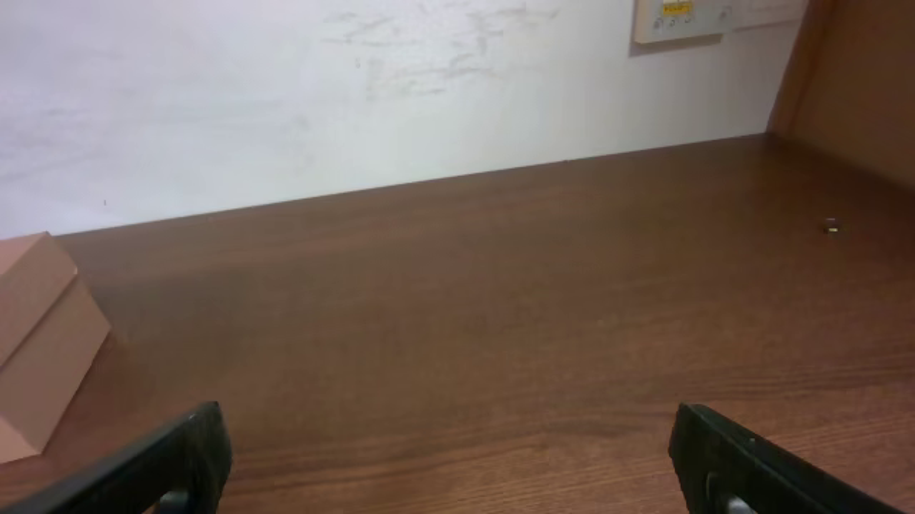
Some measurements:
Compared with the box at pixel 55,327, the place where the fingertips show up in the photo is lower.
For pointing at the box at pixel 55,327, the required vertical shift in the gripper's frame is down.
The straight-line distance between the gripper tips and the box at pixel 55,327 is 38.9 cm.
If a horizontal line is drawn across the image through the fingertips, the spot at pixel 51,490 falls below it.
